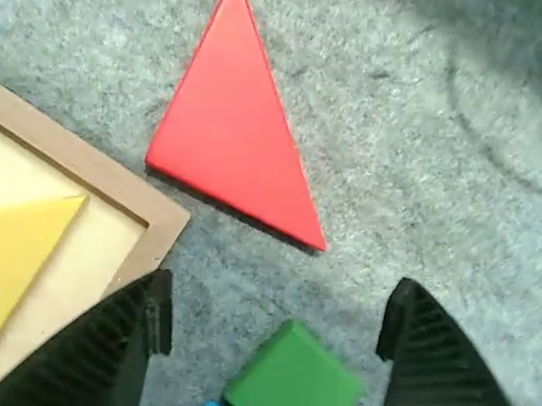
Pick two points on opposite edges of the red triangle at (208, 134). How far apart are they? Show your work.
True span ≈ 4.6 cm
Opposite edges: (146, 155), (282, 110)
Span in pixels = sqrt((282 - 146)^2 + (155 - 110)^2) = 143 px
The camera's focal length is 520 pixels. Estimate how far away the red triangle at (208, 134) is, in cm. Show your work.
Depth = focal length * true span / span in pixels = 520 * 4.6 / 143 = 16.7 cm
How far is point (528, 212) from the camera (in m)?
0.187
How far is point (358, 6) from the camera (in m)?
0.179
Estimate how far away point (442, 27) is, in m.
0.180
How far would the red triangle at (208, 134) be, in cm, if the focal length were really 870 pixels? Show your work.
Depth = focal length * true span / span in pixels = 870 * 4.6 / 143 = 28.0 cm
